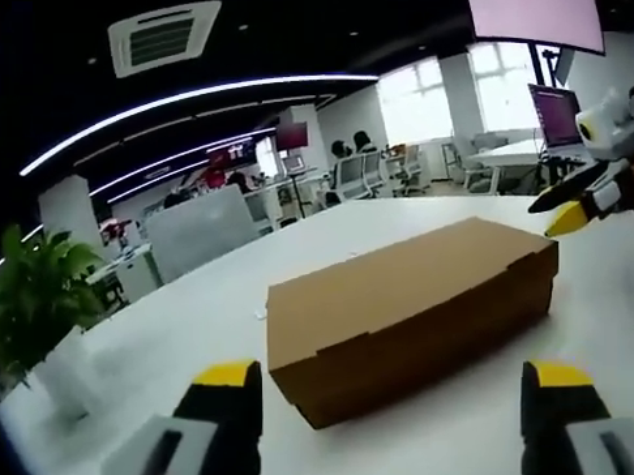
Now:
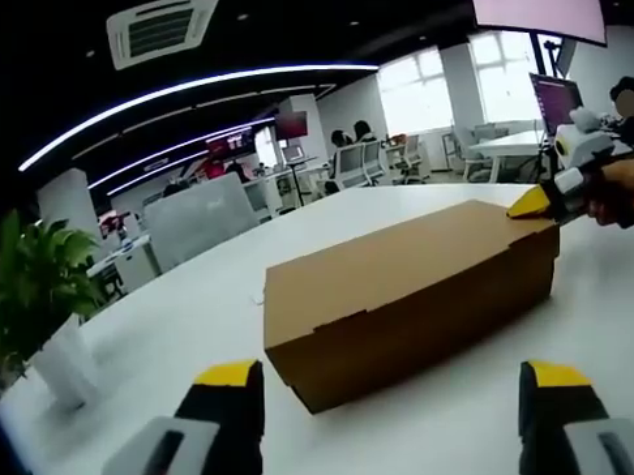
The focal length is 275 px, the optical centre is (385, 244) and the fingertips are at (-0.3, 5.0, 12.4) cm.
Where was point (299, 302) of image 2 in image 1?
[303, 323]
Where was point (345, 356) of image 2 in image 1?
[347, 377]
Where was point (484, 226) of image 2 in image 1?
[485, 245]
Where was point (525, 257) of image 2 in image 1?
[523, 277]
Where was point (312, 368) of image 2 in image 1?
[315, 388]
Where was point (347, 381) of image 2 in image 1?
[350, 399]
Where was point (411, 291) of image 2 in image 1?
[412, 316]
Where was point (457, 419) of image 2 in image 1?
[459, 432]
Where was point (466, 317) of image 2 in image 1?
[466, 337]
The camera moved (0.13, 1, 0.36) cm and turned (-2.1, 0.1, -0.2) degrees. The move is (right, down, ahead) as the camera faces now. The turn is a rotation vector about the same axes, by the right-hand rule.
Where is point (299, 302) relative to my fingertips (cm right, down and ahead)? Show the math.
In image 1: (303, 323)
Lens distortion: too large to triangulate
Depth by eye ≈ 21.7 cm
Right of the camera ≈ -7.1 cm
Down from the camera ≈ 4.9 cm
Offset = (right, down, depth) - fingertips = (-7.1, 4.9, 21.7) - (-0.3, 5.0, 12.4) = (-6.8, -0.1, 9.3) cm
Between the fingers? no
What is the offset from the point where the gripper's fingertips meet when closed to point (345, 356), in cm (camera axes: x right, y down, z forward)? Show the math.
In image 1: (347, 377)
Lens distortion: too large to triangulate
Depth by eye ≈ 19.6 cm
Right of the camera ≈ -3.1 cm
Down from the camera ≈ 8.6 cm
Offset = (right, down, depth) - fingertips = (-3.1, 8.6, 19.6) - (-0.3, 5.0, 12.4) = (-2.8, 3.6, 7.2) cm
Between the fingers? no
